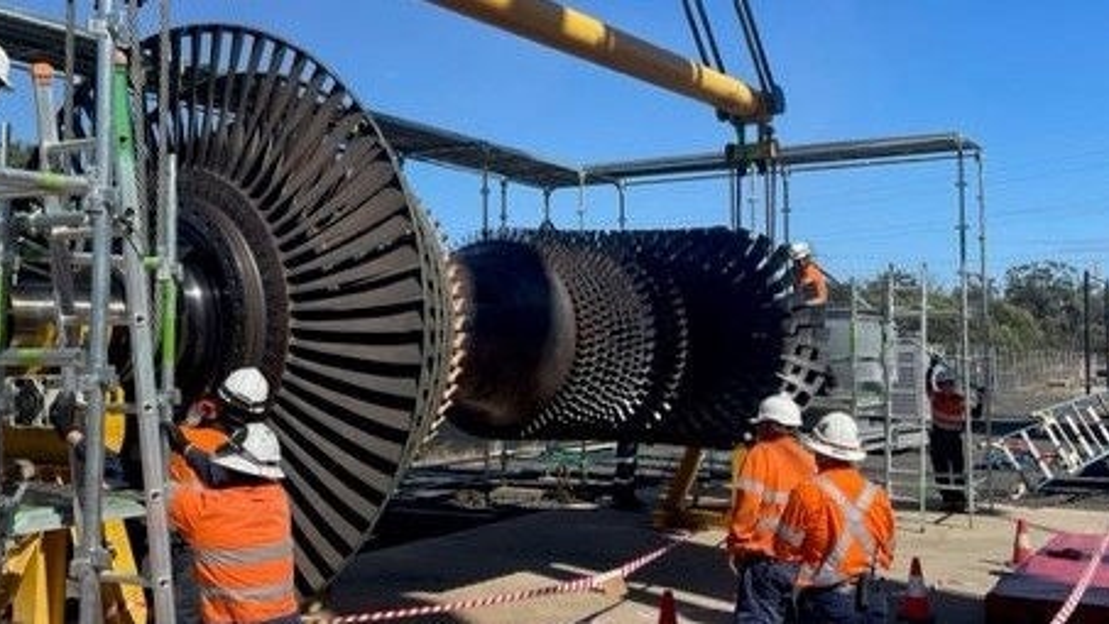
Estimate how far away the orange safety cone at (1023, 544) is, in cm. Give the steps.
Opposite edges: (1023, 518), (1021, 564)
True size ≈ 33.6 cm
Size in pixels = √((1023 − 1021)² + (564 − 518)²) = 46 px
Focal length ≈ 1420 px
Distance = focal length × true size ÷ size in pixels = 1420 × 33.6 ÷ 46 = 1037.2 cm
